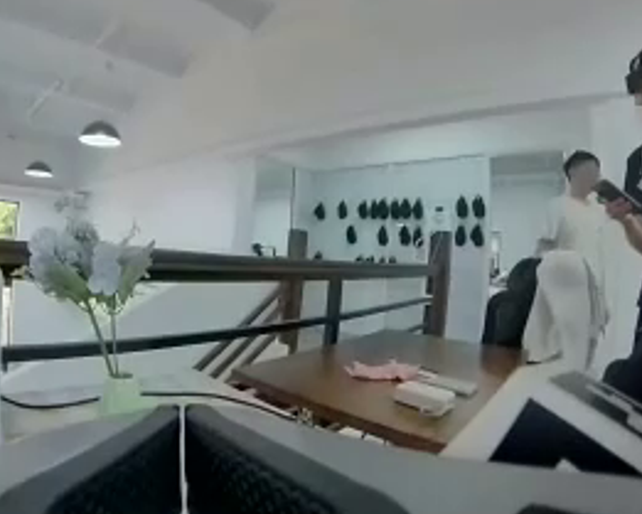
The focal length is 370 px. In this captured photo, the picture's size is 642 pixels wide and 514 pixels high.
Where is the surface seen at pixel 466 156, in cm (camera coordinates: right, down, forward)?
(168.8, -110.3, 435.3)

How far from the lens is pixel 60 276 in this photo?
31.0 centimetres

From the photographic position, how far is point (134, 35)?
10.971 ft

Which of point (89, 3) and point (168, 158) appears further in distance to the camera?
point (168, 158)

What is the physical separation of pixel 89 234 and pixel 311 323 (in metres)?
1.108

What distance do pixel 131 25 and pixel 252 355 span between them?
3.586 meters

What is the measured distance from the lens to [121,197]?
190.14 inches

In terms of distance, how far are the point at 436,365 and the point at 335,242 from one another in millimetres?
3939

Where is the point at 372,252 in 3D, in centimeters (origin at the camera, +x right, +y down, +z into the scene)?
(64.1, -5.9, 484.2)

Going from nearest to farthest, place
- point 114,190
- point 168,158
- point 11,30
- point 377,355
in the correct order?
1. point 377,355
2. point 11,30
3. point 168,158
4. point 114,190

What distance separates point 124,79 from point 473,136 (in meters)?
4.193

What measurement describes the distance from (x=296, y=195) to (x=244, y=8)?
2460mm

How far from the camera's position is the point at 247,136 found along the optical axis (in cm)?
366.5

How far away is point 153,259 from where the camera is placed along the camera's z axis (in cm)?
79.0

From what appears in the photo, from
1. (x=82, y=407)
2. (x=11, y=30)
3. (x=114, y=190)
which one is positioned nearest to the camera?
(x=82, y=407)

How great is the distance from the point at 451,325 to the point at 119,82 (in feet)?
16.784

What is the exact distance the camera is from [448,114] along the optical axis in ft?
9.175

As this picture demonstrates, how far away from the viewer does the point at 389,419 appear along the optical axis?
0.735 metres

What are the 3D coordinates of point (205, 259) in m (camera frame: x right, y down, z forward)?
(-0.291, 0.009, 0.928)

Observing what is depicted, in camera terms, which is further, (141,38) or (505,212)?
(505,212)

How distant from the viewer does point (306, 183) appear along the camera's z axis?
16.931ft

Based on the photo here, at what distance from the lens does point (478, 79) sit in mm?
2672

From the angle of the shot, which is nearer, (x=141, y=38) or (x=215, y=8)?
(x=215, y=8)
